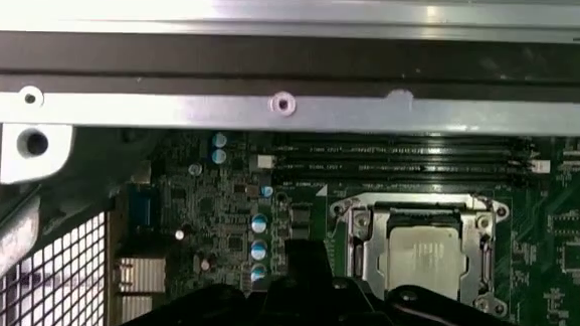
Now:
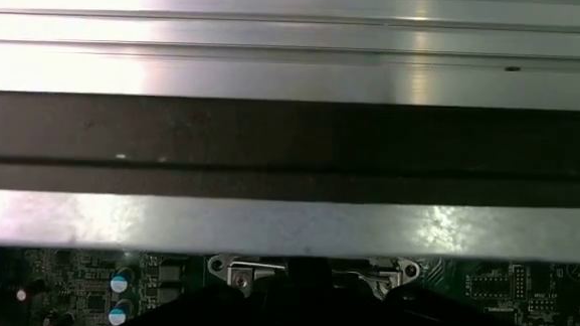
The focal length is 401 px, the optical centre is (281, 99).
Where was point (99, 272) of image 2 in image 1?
[236, 217]
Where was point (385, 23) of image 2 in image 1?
[468, 0]
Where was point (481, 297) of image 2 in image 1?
[561, 233]
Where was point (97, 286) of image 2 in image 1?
[235, 229]
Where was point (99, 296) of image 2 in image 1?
[237, 237]
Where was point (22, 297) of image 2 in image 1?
[180, 236]
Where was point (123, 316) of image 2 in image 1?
[263, 251]
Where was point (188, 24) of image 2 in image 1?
[294, 3]
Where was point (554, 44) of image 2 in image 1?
out of view
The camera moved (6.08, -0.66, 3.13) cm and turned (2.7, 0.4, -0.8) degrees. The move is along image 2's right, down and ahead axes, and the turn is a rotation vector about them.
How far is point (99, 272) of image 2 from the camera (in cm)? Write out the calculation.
In image 1: (236, 217)
Lens distortion: small
Without the rotation = (236, 217) rotated by (-2.7, -0.4, 0.8) degrees = (231, 237)
Disparity in x = 231 − 99 = 132 px
Pixels from centre = 231 − 281 = -50 px
Depth = (focal length × move right − pixels from centre × move ahead) / disparity = (401 × 6.08 − (-50) × 3.13) / 132 = (2438.08 − (-156.5)) / 132 = 2594.58 / 132 = 19.7 cm
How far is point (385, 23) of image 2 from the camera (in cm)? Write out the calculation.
In image 1: (468, 0)
Lens distortion: small
Without the rotation = (468, 0) rotated by (-2.7, -0.4, 0.8) degrees = (464, 23)
Disparity in x = 464 − 385 = 79 px
Pixels from centre = 464 − 281 = 183 px
Depth = (focal length × move right − pixels from centre × move ahead) / disparity = (401 × 6.08 − 183 × 3.13) / 79 = (2438.08 − 572.79) / 79 = 1865.29 / 79 = 23.6 cm
